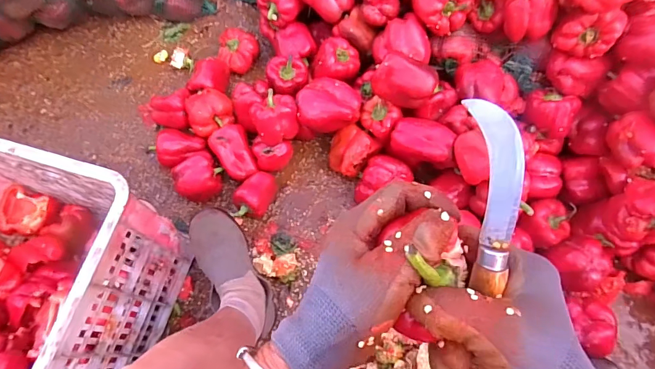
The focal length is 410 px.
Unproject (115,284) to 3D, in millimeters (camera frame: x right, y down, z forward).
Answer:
(-286, 135, 555)

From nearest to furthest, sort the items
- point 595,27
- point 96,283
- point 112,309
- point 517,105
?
point 96,283
point 112,309
point 595,27
point 517,105

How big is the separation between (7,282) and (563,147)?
3.202 ft

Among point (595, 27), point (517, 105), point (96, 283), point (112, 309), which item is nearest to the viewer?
point (96, 283)

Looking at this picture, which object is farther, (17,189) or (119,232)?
(17,189)

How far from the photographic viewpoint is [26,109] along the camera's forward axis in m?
0.92

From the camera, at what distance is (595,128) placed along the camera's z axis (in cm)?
72.9

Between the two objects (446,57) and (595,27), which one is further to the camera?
(446,57)

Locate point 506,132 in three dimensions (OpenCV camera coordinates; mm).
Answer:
(99, -29, 227)

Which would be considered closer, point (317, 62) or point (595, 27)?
point (595, 27)

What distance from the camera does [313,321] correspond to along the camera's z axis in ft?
0.81

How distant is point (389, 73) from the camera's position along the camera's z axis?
677mm

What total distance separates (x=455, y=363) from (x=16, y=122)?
104.0cm

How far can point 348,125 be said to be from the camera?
2.576ft

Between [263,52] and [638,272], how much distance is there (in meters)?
0.86

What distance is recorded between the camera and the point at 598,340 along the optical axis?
646 millimetres

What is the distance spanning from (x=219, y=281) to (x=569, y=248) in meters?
0.57

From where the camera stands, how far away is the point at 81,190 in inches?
25.02

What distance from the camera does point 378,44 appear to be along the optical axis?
29.92 inches

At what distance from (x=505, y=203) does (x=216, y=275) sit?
0.53 meters

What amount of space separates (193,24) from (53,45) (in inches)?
12.98

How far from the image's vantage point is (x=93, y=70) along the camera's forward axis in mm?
952

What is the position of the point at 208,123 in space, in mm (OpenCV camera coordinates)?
(-231, -118, 803)
